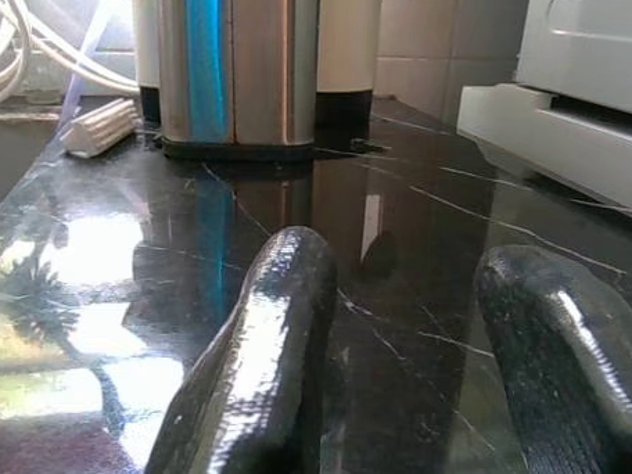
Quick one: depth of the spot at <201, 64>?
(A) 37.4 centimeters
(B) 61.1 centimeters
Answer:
(A) 37.4 centimeters
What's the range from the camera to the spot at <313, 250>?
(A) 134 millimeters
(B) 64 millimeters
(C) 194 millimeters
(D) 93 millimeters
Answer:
(D) 93 millimeters
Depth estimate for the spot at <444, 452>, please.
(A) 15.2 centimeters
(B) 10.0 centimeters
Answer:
(A) 15.2 centimeters
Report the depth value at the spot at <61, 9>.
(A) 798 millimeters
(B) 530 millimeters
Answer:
(B) 530 millimeters
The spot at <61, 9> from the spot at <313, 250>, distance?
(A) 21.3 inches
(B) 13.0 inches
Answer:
(A) 21.3 inches
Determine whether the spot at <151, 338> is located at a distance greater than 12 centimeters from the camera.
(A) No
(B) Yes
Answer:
(B) Yes
